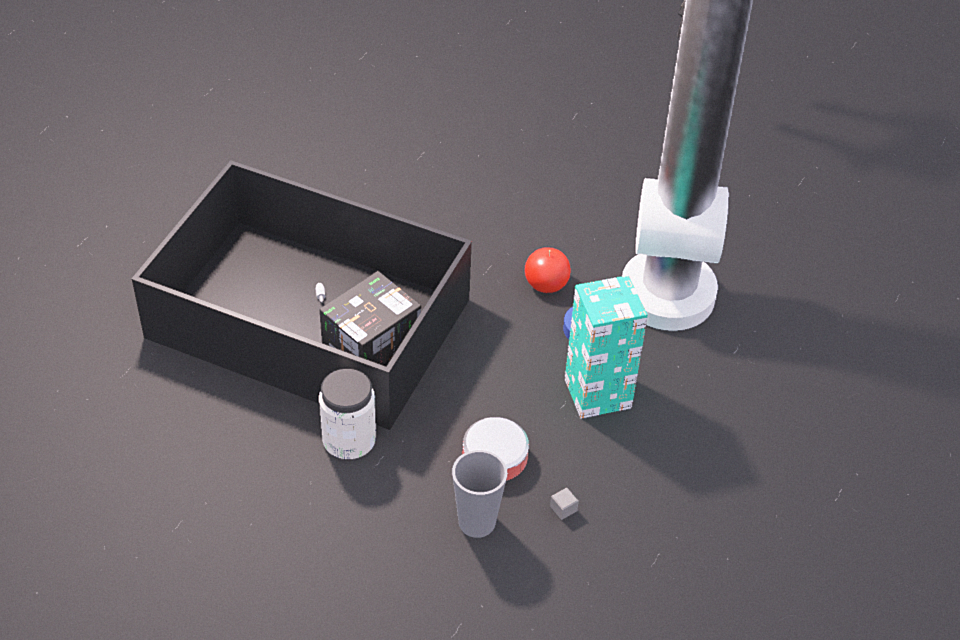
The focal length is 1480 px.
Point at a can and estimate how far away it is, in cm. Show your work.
Location: (499, 442)
Opposite edges: (470, 426), (526, 461)
Size in pixels = √((526 - 470)² + (461 - 426)²) = 66 px
Real size ≈ 8.9 cm
Depth = focal length × real size / size in pixels = 1480 × 8.9 / 66 = 199.6 cm
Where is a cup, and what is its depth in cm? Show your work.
Location: (479, 480)
Opposite edges: (479, 450), (479, 537)
Size in pixels = 537 - 450 = 87 px
Real size ≈ 11.4 cm
Depth = focal length × real size / size in pixels = 1480 × 11.4 / 87 = 193.9 cm
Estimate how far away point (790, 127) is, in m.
2.399
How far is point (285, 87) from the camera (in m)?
2.424
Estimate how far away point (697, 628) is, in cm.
177.5
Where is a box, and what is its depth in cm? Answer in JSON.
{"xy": [369, 319], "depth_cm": 199.2}
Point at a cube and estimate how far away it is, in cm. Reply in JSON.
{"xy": [564, 503], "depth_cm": 186.0}
